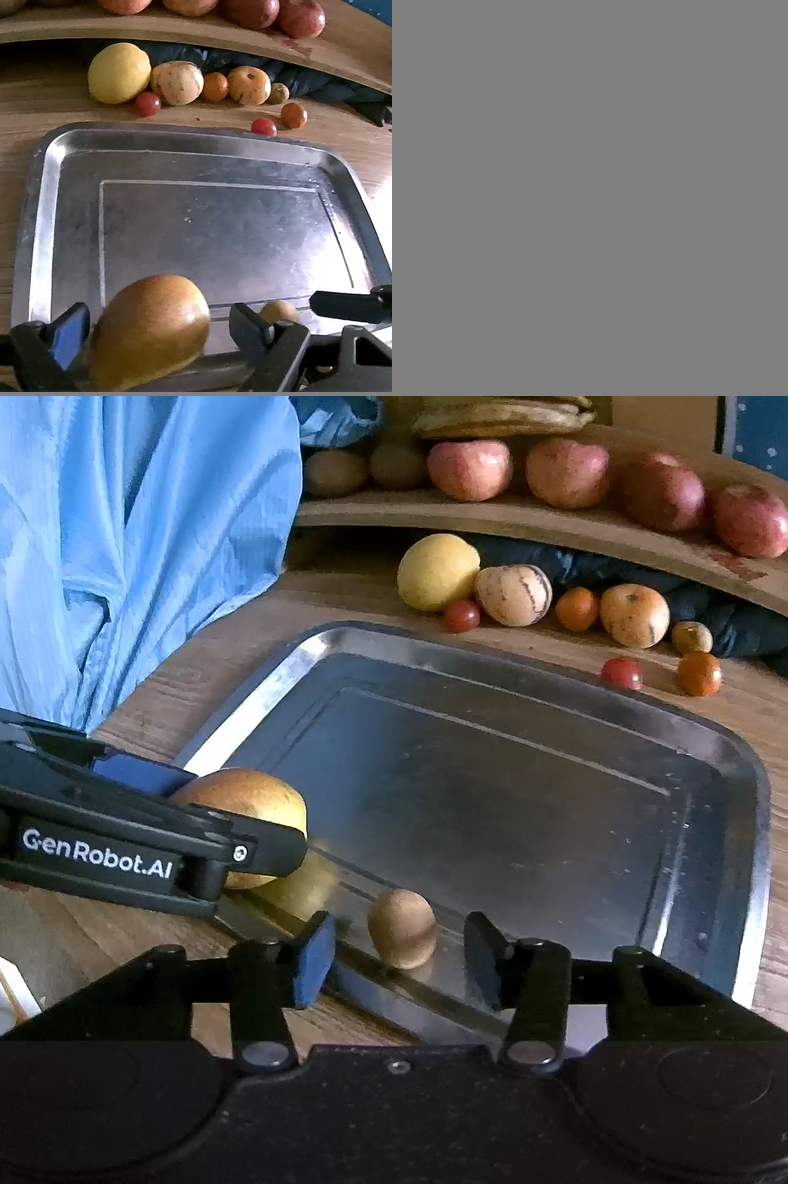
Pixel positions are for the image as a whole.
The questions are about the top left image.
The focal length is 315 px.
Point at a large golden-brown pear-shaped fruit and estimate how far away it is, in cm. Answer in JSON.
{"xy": [150, 331], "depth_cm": 13.3}
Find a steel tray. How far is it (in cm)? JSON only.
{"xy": [38, 214], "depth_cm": 19.4}
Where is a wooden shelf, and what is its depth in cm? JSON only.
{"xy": [199, 29], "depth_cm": 27.6}
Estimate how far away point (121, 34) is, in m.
0.26
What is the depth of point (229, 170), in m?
0.26
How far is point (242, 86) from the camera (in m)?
0.29
